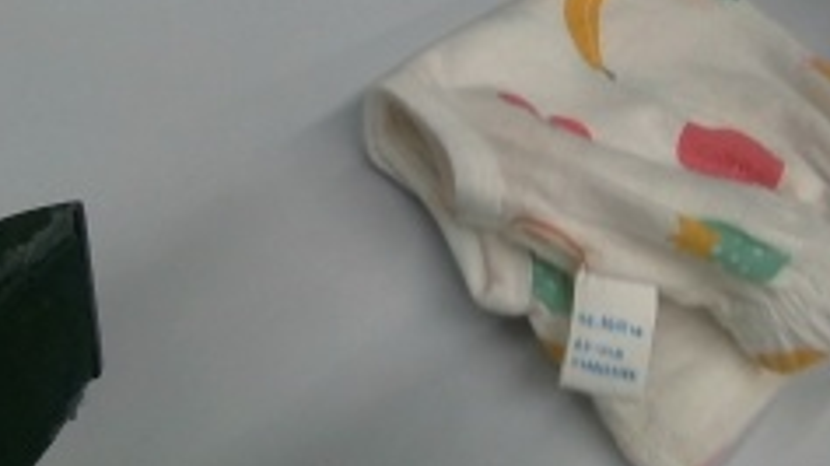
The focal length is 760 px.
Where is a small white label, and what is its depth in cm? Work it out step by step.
Pixel: (614, 320)
Endpoints: (601, 395), (619, 277)
Span in pixels = √((619 − 601)² + (395 − 277)²) = 119 px
True span ≈ 2.8 cm
Distance from the camera = focal length × true span / span in pixels = 760 × 2.8 / 119 = 17.9 cm
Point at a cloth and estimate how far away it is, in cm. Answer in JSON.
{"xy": [530, 131], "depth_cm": 19.9}
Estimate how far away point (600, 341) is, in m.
0.181
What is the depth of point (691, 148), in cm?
22.8
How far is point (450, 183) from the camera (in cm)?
19.3
